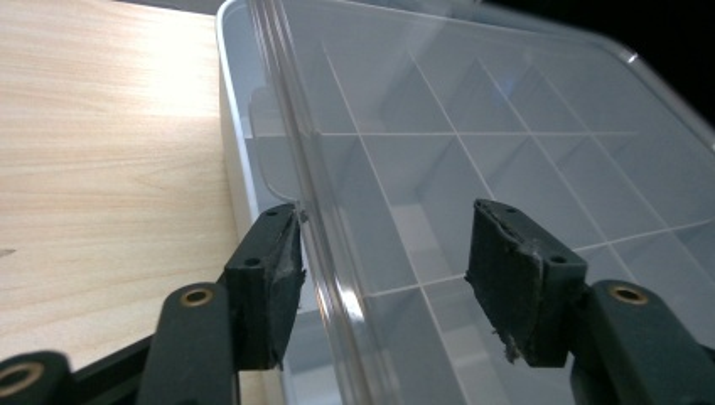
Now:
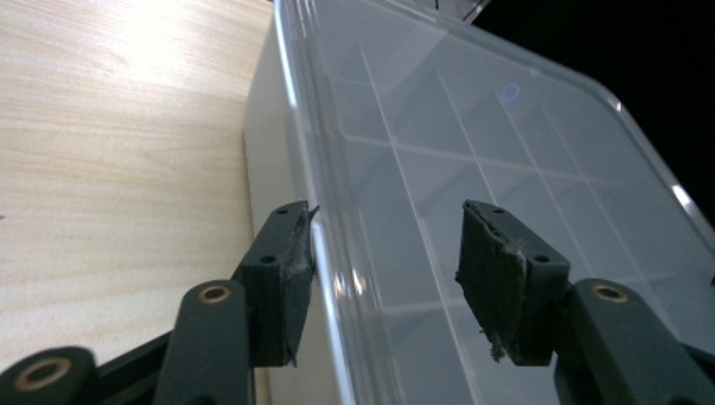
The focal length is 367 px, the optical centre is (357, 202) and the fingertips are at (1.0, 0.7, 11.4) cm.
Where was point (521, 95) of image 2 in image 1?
[511, 61]
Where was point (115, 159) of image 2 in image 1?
[108, 187]
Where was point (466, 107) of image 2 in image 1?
[450, 83]
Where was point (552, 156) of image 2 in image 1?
[552, 115]
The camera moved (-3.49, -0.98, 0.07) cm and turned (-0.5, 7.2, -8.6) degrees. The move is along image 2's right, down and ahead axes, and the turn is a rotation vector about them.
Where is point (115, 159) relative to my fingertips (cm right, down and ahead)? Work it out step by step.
Match in image 1: (108, 187)
Lens distortion: small
Corrected for the turn = (108, 187) rotated by (0.5, -7.2, 8.6) degrees = (40, 138)
Shift in x = 40 - 115 = -75 px
Pixels from centre = 40 - 357 = -317 px
Depth = (focal length * move right - pixels from centre * move ahead) / shift = (367 * (-3.49) - (-317) * 0.07) / (-75) = (-1280.83 - (-22.19)) / (-75) = -1258.64 / (-75) = 16.8 cm
Right of the camera = (x - centre x) * depth / focal length = (115 - 357) * 16.8 / 367 = -11.1 cm
Down from the camera = (y - centre y) * depth / focal length = (159 - 202) * 16.8 / 367 = -2.0 cm
Offset = (right, down, depth) - fingertips = (-11.1, -2.0, 16.8) - (1.0, 0.7, 11.4) = (-12.1, -2.7, 5.4) cm
If I closed now, would that point be between the fingertips? no
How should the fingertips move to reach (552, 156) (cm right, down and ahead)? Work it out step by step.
Match in image 1: (552, 115)
Lens distortion: small
Corrected for the turn = (552, 115) rotated by (0.5, -7.2, 8.6) degrees = (507, 142)
Shift in x = 507 - 552 = -45 px
Pixels from centre = 507 - 357 = 150 px
Depth = (focal length * move right - pixels from centre * move ahead) / shift = (367 * (-3.49) - 150 * 0.07) / (-45) = (-1280.83 - 10.5) / (-45) = -1291.33 / (-45) = 28.7 cm
Right of the camera = (x - centre x) * depth / focal length = (552 - 357) * 28.7 / 367 = 15.2 cm
Down from the camera = (y - centre y) * depth / focal length = (156 - 202) * 28.7 / 367 = -3.6 cm
Offset = (right, down, depth) - fingertips = (15.2, -3.6, 28.7) - (1.0, 0.7, 11.4) = (14.2, -4.3, 17.3) cm
If I closed now, would that point be between the fingertips? no
